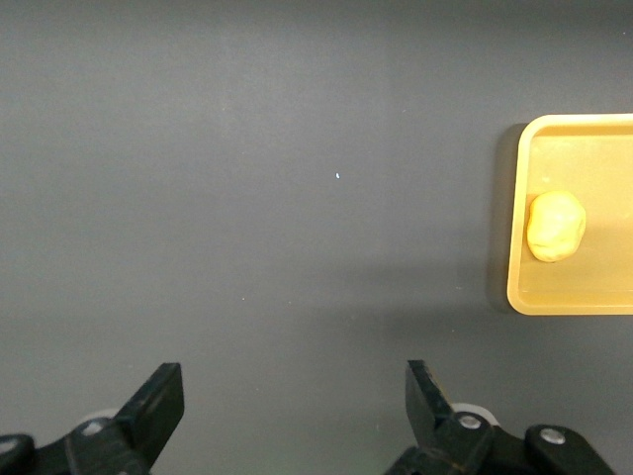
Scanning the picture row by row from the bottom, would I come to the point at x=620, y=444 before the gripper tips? Yes.
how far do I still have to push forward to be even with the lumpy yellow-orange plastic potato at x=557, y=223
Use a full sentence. Along where the gripper points, the separation between its tips and the lumpy yellow-orange plastic potato at x=557, y=223 is 31.6 cm.
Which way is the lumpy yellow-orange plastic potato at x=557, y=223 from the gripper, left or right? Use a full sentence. Relative to the gripper, the lumpy yellow-orange plastic potato at x=557, y=223 is on the right.
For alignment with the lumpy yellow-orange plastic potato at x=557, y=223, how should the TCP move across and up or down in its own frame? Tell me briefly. The gripper should go 30.6 cm right and 5.8 cm up.
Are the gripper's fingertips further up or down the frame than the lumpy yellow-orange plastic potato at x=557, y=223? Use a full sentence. In the frame, the gripper's fingertips appear further down.
